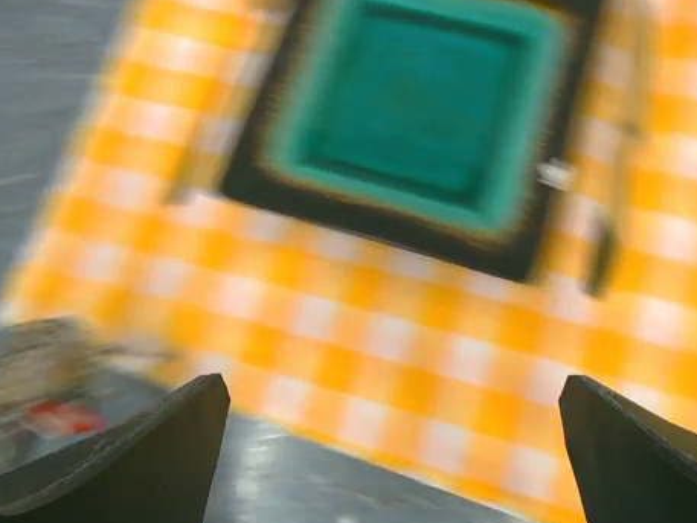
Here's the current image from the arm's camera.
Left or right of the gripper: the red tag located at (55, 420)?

Left, as far as I can tell.

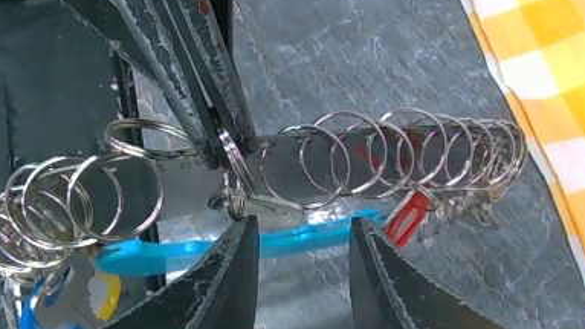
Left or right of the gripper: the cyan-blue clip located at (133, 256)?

Left, as far as I can tell.

